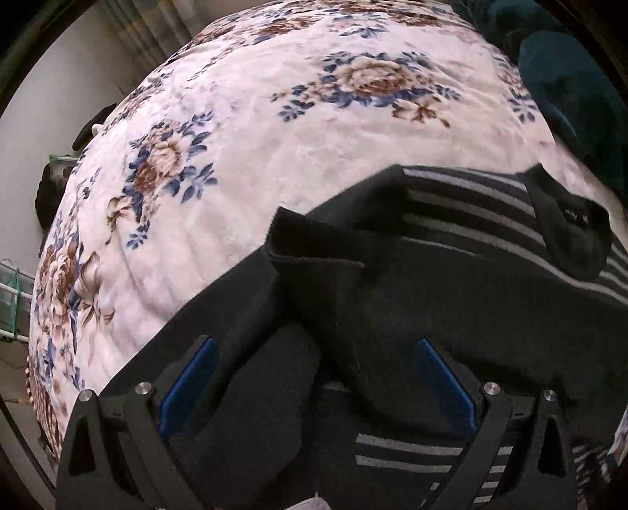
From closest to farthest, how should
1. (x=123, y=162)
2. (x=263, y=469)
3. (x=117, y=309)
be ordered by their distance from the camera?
1. (x=263, y=469)
2. (x=117, y=309)
3. (x=123, y=162)

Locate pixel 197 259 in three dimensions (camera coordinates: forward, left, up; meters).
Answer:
(0.190, 0.101, 0.005)

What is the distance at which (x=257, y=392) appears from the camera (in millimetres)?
138

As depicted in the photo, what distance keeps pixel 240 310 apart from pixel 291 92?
0.267 m

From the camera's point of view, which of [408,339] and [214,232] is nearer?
[408,339]

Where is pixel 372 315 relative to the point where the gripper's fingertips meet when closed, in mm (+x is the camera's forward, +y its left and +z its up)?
(11, -35, 4)

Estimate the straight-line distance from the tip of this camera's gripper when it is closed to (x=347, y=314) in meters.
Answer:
0.024

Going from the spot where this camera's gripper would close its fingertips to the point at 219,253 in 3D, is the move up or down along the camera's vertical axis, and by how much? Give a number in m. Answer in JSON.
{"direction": "up", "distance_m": 0.044}

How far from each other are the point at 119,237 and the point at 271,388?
0.789ft

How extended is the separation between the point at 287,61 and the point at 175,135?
0.209 meters

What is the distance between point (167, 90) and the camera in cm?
33.7

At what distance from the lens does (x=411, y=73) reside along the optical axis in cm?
23.0

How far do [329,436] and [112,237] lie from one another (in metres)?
0.309

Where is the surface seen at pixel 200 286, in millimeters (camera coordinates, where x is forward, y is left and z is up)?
(180, 93, -18)

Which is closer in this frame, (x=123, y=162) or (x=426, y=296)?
(x=426, y=296)

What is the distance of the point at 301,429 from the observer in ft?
0.439

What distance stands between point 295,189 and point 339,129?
0.275 ft

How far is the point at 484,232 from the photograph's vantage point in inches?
5.95

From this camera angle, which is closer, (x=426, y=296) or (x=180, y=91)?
(x=426, y=296)

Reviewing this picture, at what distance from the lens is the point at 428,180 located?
6.09 inches

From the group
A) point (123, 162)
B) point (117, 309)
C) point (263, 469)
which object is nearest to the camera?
point (263, 469)

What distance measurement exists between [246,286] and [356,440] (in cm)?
13.1

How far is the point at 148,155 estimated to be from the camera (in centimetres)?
25.4

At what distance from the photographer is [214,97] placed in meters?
0.274

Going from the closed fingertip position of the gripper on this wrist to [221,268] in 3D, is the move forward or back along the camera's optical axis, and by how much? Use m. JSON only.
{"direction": "forward", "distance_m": 0.054}

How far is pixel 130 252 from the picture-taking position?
19.9cm

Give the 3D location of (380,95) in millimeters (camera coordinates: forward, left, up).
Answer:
(222, -77, 198)
